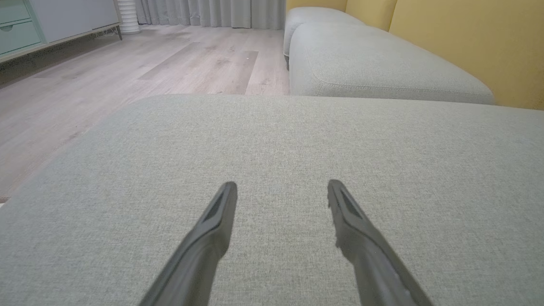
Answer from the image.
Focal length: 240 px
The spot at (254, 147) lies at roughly 11.2 in from the camera.
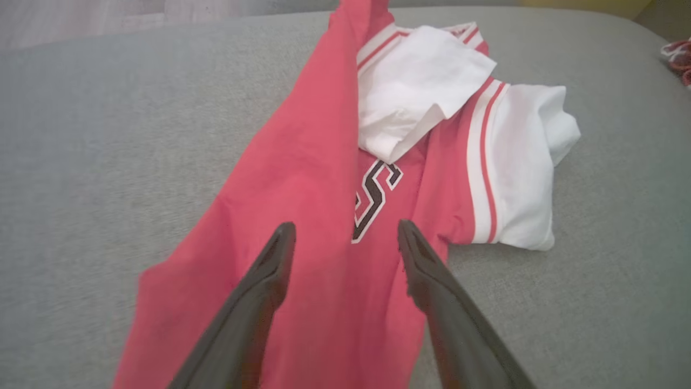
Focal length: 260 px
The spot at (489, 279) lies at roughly 6.5 in from the camera.
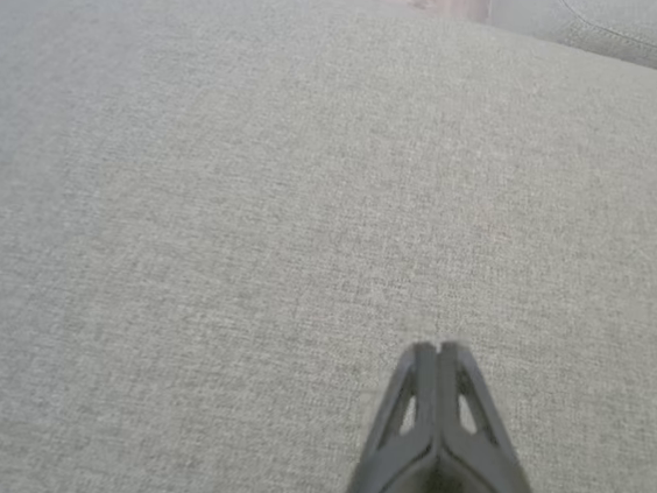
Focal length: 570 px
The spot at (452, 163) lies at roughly 9.8 in from the camera.
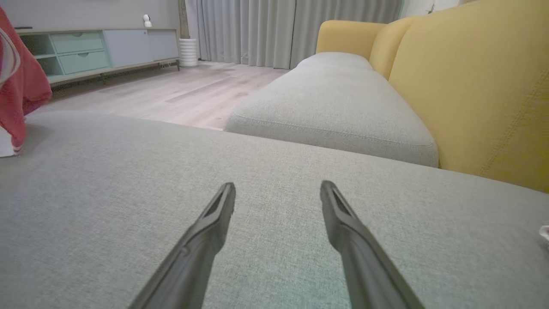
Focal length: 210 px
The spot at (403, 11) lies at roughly 99.2 in from the camera.
